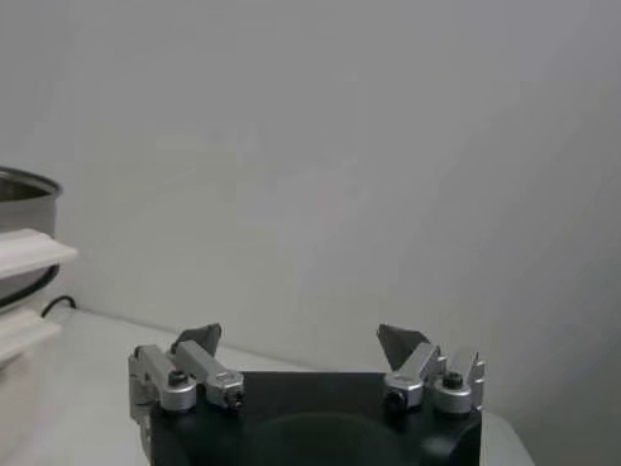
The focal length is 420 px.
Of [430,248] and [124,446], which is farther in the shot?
[430,248]

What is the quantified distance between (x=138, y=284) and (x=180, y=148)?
20.7cm

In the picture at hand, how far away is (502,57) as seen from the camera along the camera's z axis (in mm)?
481

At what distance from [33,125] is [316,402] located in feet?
2.07

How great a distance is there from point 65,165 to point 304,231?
365 mm

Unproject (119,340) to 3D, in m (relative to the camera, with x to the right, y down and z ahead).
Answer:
(-0.261, 0.146, 0.546)

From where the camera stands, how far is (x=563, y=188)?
0.49 meters

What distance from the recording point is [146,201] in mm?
571

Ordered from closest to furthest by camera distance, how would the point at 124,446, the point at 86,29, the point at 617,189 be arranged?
the point at 124,446 → the point at 617,189 → the point at 86,29

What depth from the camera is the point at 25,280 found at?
295mm

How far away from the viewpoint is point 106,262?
0.59m

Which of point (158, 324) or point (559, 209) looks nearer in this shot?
point (559, 209)

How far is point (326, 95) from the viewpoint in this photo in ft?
1.69

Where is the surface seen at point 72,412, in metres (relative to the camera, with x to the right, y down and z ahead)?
(-0.237, 0.178, 0.393)

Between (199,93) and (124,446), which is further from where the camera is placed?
(199,93)

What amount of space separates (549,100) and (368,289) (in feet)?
0.98

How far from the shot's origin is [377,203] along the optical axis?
1.727ft

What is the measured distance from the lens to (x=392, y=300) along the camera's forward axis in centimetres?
54.4

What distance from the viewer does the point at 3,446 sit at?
1.000ft

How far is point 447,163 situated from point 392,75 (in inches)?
4.88

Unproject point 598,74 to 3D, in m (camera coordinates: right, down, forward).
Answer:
(0.312, -0.172, 0.471)

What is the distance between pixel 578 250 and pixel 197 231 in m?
0.47

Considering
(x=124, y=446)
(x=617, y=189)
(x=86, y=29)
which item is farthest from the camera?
(x=86, y=29)
